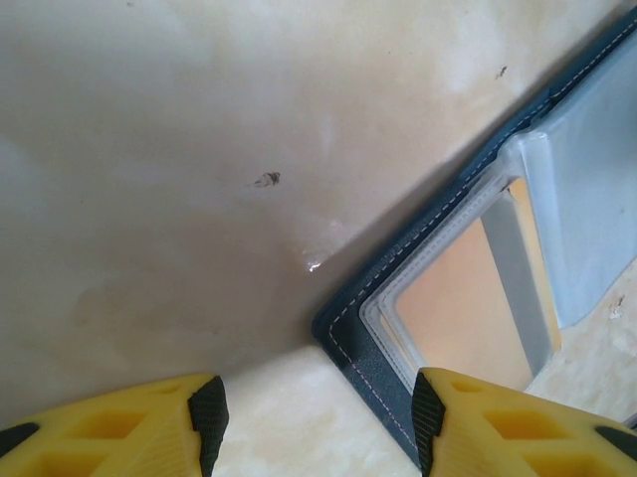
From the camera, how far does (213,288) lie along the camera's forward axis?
83mm

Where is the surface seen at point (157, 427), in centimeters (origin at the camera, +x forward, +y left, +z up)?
(6.3, 2.5, -3.0)

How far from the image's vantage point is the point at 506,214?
126 millimetres

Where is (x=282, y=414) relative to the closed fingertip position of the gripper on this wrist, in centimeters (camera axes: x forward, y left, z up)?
(1.0, 0.9, -1.2)

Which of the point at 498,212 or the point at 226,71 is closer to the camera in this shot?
the point at 226,71

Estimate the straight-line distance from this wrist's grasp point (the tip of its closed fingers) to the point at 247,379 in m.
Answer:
0.017

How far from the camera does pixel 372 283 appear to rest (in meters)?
0.102

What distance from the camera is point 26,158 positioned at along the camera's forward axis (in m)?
0.061

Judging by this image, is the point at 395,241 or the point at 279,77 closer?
the point at 279,77

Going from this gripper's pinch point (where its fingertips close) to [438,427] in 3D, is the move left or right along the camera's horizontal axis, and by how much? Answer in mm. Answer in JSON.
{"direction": "right", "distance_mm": 24}

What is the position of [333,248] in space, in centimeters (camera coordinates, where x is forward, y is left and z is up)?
(9.7, -0.5, -0.2)

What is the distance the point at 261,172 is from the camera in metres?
0.082

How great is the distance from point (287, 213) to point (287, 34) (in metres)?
0.036

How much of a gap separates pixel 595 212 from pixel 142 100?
0.165 m

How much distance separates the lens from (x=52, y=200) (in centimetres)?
6.4

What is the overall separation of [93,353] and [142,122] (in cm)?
4.4

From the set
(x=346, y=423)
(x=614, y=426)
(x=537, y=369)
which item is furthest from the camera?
(x=537, y=369)

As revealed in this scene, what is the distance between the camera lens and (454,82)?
102 millimetres

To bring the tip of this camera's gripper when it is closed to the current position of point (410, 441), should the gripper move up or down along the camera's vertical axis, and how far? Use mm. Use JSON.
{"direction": "down", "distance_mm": 32}

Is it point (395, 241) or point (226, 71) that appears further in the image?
point (395, 241)

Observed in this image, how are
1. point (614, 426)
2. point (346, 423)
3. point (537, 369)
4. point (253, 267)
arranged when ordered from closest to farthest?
point (614, 426)
point (253, 267)
point (346, 423)
point (537, 369)

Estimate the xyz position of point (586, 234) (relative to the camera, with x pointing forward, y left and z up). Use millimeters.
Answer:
(153, -109, 3)

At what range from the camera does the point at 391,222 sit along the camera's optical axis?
0.342 ft

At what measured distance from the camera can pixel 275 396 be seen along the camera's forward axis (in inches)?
3.97

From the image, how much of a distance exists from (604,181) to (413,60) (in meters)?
0.108

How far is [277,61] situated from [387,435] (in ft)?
0.388
